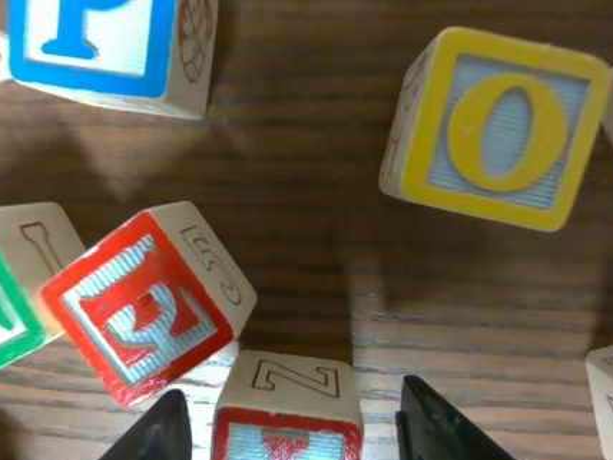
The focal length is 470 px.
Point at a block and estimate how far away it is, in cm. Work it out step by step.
Pixel: (502, 102)
Endpoints: (473, 215), (517, 40)
Apparent size = sqrt((517 - 473)^2 + (215 - 40)^2) = 180 px
Real size ≈ 3.0 cm
Distance = focal length * real size / apparent size = 470 * 3.0 / 180 = 7.8 cm
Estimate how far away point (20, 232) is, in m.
0.10
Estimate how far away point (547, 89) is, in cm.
7.7
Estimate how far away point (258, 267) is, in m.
0.12
